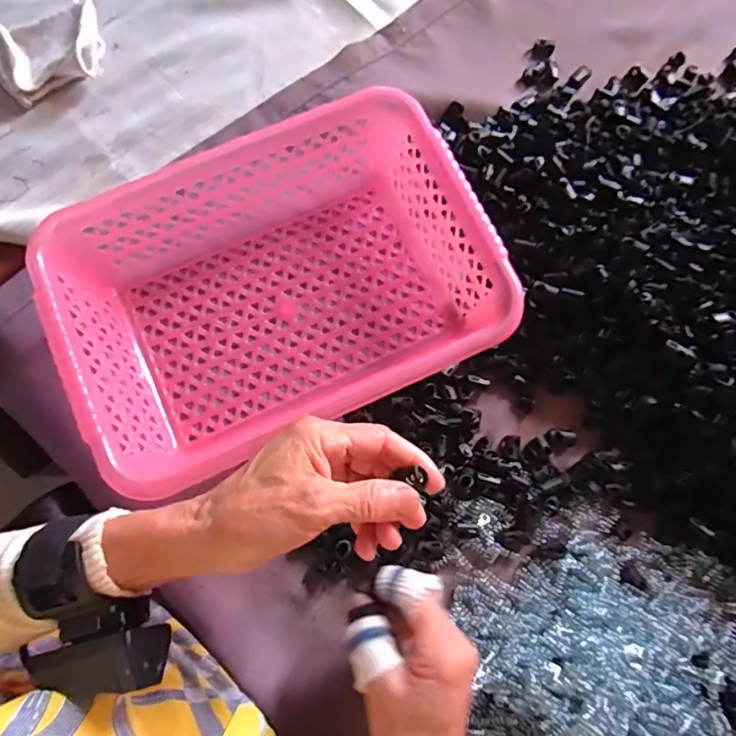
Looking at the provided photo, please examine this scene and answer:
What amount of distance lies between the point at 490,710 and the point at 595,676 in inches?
3.03

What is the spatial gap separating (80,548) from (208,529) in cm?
7.0

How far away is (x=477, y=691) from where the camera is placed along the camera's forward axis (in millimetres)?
364

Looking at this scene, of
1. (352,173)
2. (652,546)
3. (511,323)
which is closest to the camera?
(511,323)

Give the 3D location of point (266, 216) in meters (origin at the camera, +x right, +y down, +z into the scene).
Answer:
(-0.089, -0.131, 0.444)

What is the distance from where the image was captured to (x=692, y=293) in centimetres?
38.5

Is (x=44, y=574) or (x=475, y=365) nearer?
(x=44, y=574)

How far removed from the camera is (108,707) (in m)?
0.286

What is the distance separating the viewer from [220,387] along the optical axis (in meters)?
0.416

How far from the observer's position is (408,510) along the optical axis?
265 millimetres

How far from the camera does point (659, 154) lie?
0.429 m

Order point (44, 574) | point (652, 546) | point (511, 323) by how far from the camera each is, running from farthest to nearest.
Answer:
point (652, 546) > point (511, 323) > point (44, 574)

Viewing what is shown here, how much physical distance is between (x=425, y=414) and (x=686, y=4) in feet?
1.588

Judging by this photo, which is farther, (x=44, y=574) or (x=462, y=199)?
(x=462, y=199)

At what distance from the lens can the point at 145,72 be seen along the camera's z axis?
0.483 m

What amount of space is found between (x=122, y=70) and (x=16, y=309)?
0.247 m

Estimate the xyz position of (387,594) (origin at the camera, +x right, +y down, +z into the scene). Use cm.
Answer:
(1.2, 14.2, 32.2)

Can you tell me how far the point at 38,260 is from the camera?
35.4 cm

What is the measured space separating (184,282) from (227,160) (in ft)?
0.353

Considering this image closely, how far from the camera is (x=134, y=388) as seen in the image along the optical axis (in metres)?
0.394

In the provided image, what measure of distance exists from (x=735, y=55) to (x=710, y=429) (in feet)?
1.252

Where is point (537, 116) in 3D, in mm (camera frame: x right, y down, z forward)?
(151, -225, 461)

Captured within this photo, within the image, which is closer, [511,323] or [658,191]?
[511,323]
